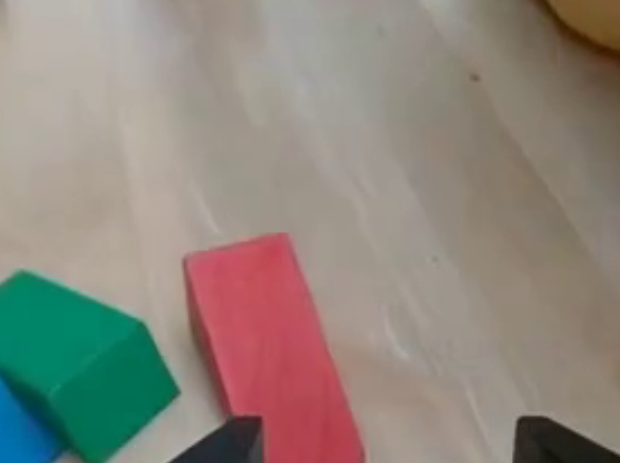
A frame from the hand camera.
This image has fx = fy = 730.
Packing a shelf left to right in the order shown in the photo, does the red bar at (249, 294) go in after or before the green block at (74, 356)?
A. after
B. before
A.
Suppose you trimmed away the right half of the picture. Would most of the green block at (74, 356) remain?
A. no
B. yes
B.
